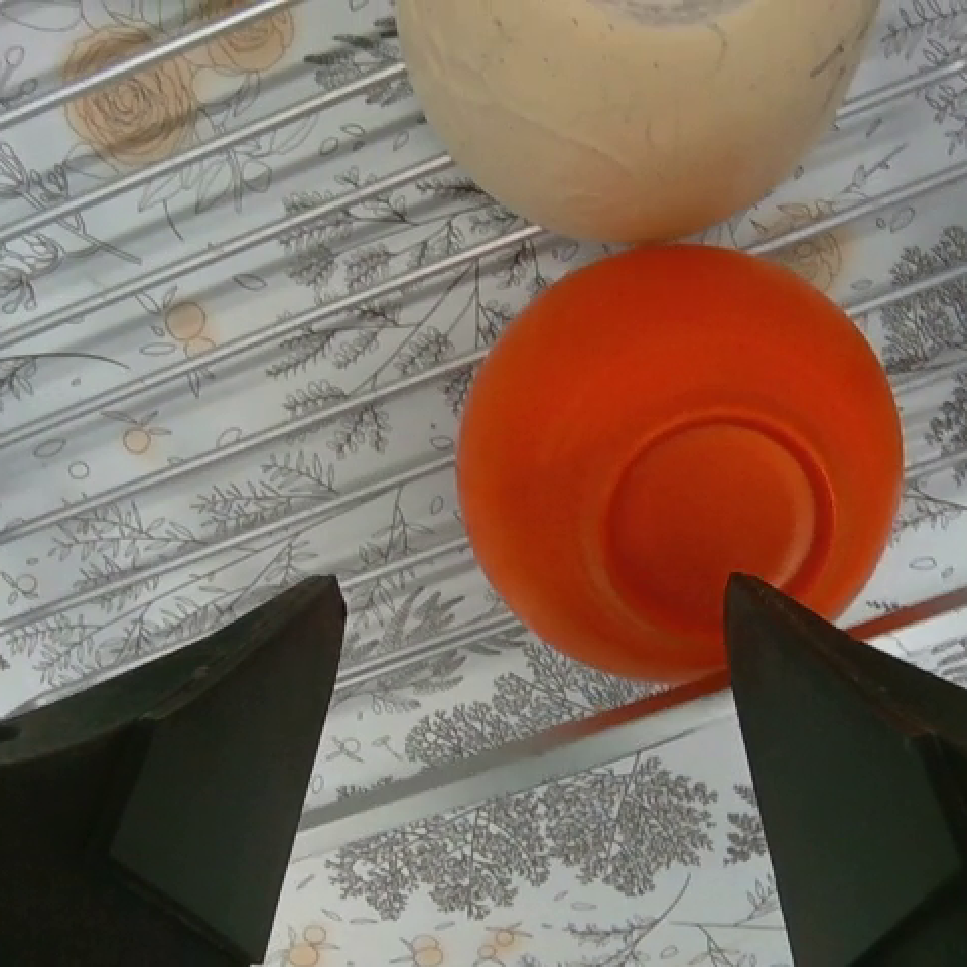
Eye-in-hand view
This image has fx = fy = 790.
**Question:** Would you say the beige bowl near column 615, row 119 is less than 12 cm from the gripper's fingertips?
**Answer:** Yep.

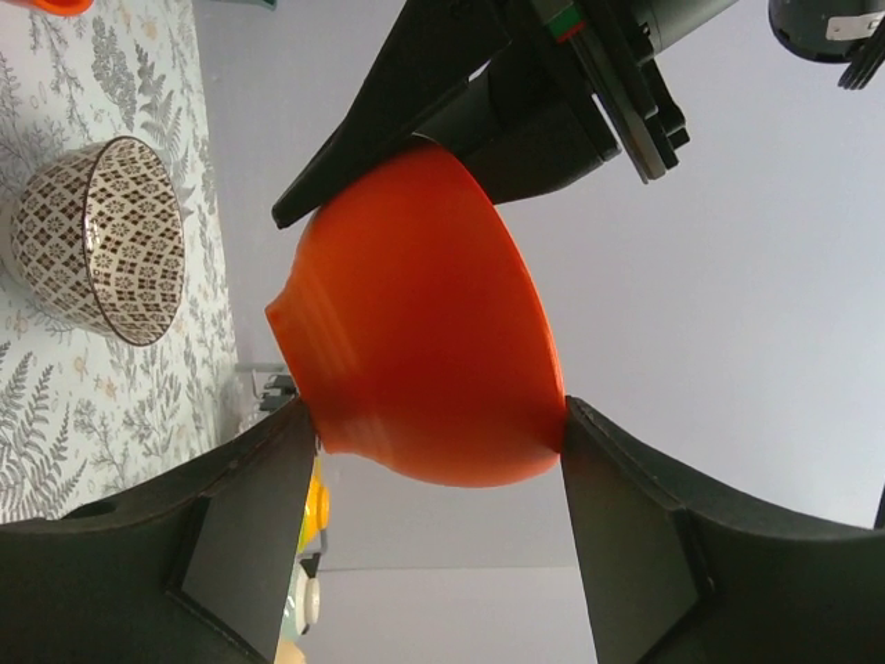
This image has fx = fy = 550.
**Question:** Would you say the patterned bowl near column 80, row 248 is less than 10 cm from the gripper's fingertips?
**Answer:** Nope.

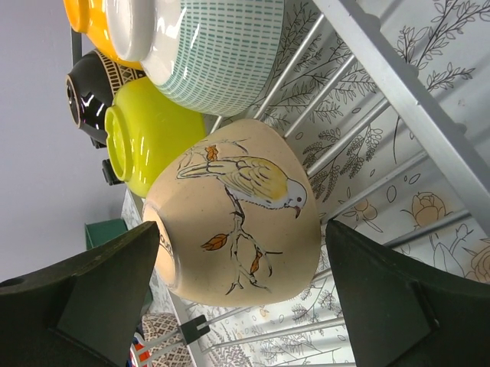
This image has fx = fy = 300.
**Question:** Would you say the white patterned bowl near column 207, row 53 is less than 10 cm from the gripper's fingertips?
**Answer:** Yep.

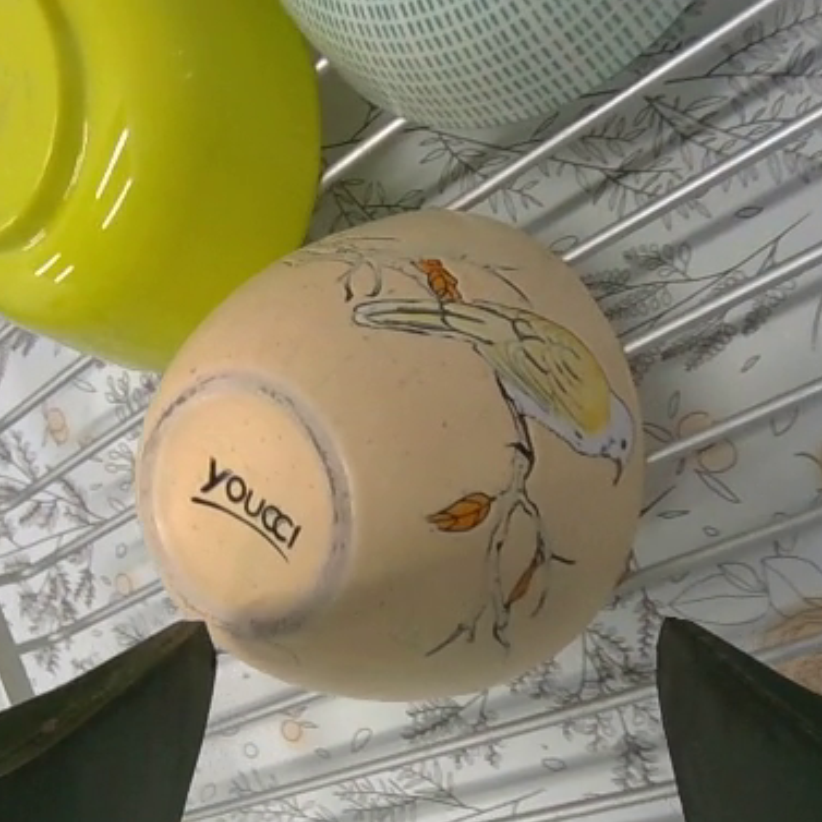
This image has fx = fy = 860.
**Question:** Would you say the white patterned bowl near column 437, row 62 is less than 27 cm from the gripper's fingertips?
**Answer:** Yep.

